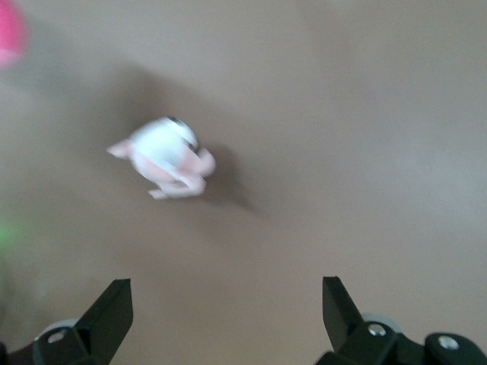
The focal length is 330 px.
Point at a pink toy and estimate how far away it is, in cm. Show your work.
Location: (161, 150)
Edge pixels: (147, 178), (193, 133)
Apparent size = √((193 - 147)² + (178 - 133)²) = 64 px
Actual size ≈ 10.8 cm
Depth = focal length × actual size / apparent size = 330 × 10.8 / 64 = 55.7 cm
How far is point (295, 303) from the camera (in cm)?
63.1
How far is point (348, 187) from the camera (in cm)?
60.6
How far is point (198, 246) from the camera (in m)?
0.682
